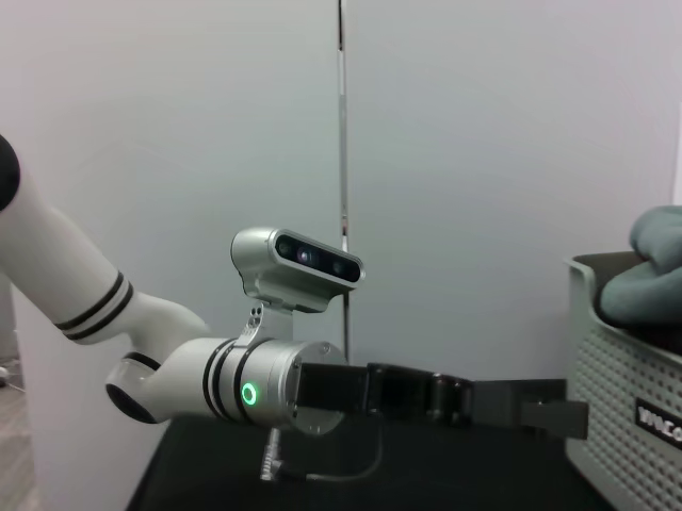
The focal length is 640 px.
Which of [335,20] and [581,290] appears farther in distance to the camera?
[335,20]

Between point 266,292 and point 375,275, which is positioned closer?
point 266,292

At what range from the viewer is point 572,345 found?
570 mm

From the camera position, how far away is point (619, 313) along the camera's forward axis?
0.449 m

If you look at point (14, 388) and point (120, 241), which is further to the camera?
point (14, 388)

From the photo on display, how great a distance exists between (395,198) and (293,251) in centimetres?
32.3

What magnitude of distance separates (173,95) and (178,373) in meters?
0.355

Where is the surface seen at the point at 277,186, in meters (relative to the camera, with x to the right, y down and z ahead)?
(-0.079, -0.078, 0.714)

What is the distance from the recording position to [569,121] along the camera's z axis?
73.3 centimetres

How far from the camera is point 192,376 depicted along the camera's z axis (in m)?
0.435

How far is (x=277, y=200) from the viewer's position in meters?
0.718

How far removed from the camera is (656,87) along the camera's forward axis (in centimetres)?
73.9

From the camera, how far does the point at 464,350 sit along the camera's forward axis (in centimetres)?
77.5

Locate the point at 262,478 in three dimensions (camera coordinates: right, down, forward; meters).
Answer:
(-0.077, 0.199, 0.584)

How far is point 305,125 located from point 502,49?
230 millimetres

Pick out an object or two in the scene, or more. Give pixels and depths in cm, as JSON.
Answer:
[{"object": "towel", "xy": [645, 272], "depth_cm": 44.8}]

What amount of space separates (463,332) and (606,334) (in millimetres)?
272

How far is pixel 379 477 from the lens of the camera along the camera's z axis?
587 millimetres
